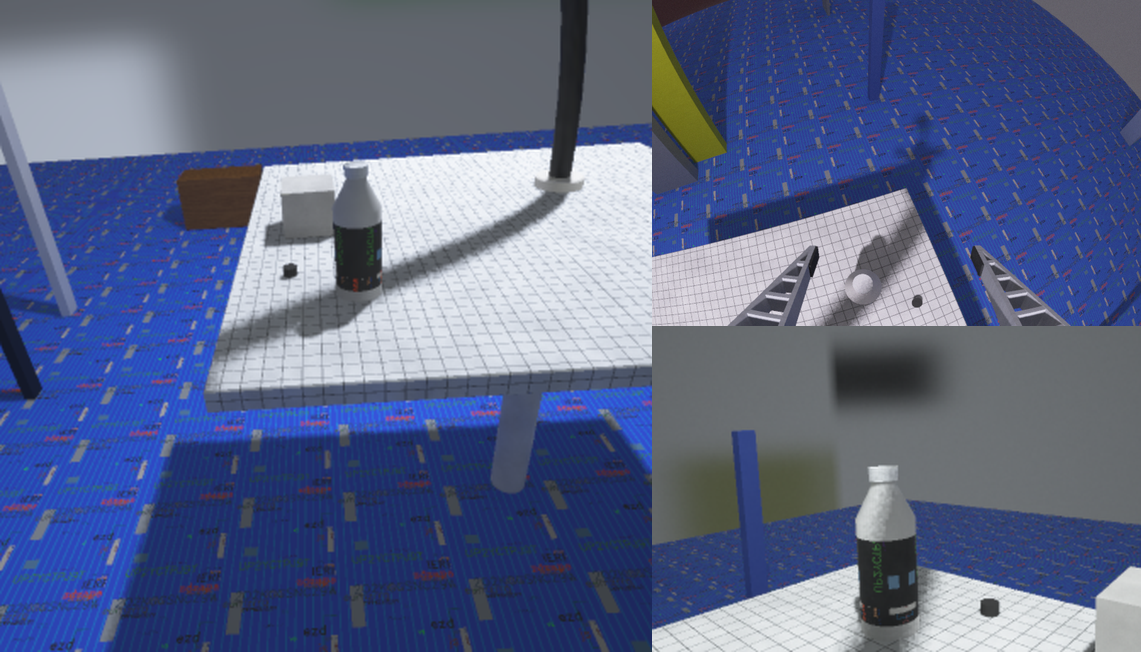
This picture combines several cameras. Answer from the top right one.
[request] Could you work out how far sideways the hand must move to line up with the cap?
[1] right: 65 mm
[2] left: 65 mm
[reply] [1]
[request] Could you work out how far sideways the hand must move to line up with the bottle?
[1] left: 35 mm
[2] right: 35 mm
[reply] [1]
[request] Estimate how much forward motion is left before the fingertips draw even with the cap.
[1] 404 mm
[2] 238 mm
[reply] [2]
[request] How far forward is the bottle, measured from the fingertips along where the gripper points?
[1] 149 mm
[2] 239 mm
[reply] [1]
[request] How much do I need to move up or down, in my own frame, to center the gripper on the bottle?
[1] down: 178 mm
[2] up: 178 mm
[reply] [1]
